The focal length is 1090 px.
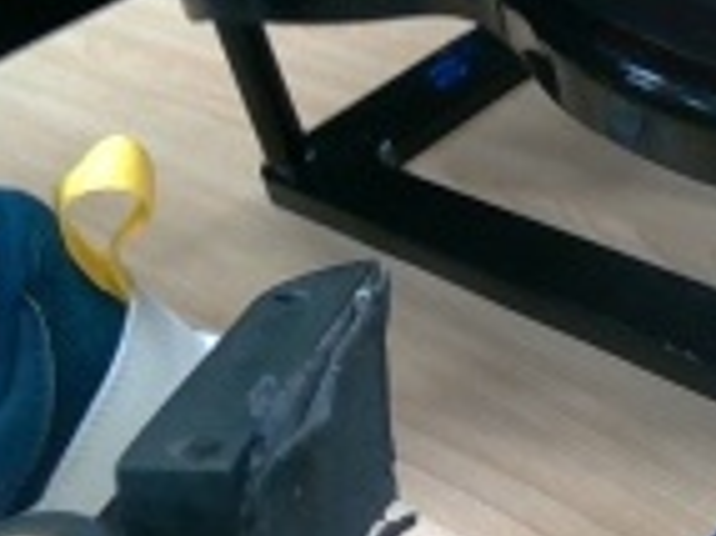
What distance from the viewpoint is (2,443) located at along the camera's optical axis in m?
0.24

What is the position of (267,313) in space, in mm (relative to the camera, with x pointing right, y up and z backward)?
(-7, -4, -95)

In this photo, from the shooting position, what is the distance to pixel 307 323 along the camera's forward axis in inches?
3.61

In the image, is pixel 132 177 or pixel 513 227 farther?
pixel 513 227

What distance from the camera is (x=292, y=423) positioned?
7.9 cm

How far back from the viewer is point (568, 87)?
24.0 cm

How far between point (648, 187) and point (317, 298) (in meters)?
0.29

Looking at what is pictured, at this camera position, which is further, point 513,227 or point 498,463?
point 513,227

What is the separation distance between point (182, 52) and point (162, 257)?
0.18 meters

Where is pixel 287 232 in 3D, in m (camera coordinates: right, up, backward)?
(-0.023, 0.013, -0.407)

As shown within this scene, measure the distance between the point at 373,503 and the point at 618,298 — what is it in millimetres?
225

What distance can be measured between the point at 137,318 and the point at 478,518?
9.5 cm

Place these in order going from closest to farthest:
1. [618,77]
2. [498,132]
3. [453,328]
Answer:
1. [618,77]
2. [453,328]
3. [498,132]

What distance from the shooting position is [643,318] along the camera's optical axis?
298 mm

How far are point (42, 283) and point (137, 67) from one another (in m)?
0.34

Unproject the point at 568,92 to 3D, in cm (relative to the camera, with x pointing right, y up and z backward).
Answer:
(4.7, 3.9, -24.0)

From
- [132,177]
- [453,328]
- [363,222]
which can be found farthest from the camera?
[363,222]

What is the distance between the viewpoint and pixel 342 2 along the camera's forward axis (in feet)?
1.01

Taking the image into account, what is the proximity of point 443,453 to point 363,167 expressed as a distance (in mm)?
139

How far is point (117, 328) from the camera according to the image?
10.04 inches

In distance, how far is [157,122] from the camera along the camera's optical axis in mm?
508

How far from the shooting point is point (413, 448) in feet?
0.99

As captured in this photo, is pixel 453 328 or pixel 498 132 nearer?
pixel 453 328
